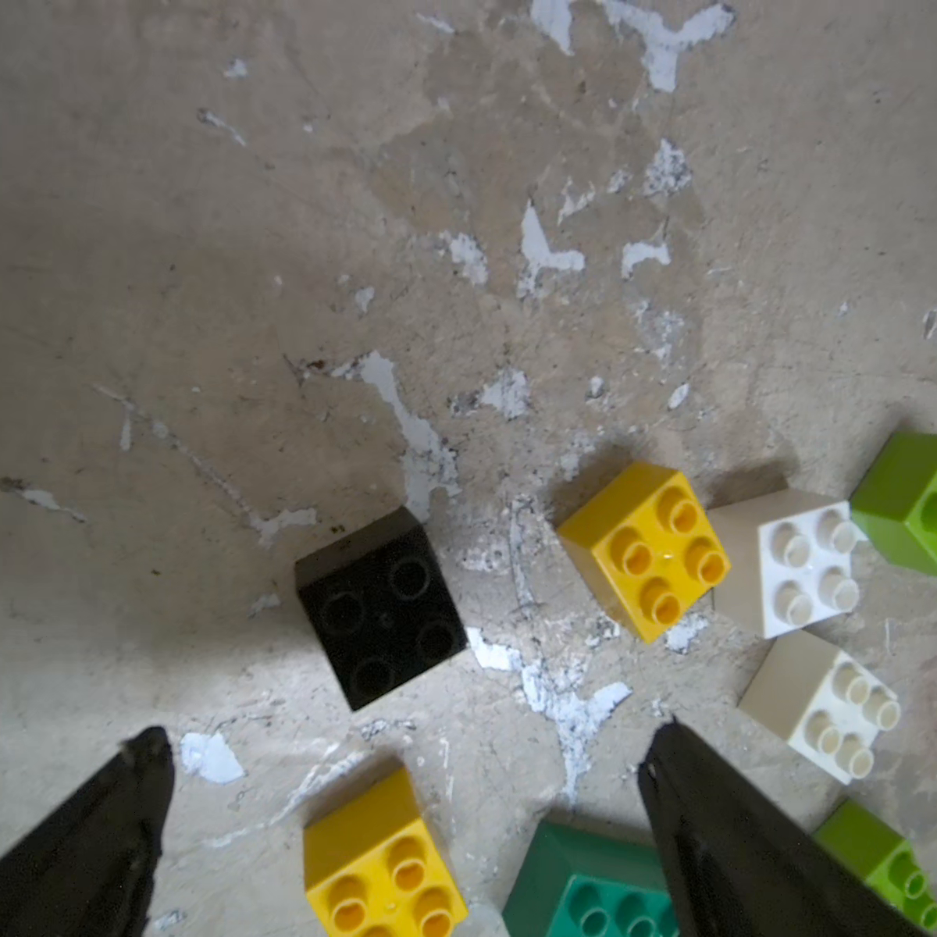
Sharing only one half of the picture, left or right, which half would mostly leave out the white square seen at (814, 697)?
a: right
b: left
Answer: b
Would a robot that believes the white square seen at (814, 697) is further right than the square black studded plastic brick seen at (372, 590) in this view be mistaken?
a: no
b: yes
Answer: a
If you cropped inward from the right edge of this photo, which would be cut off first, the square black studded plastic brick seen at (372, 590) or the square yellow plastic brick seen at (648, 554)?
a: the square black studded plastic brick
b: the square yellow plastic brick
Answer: b
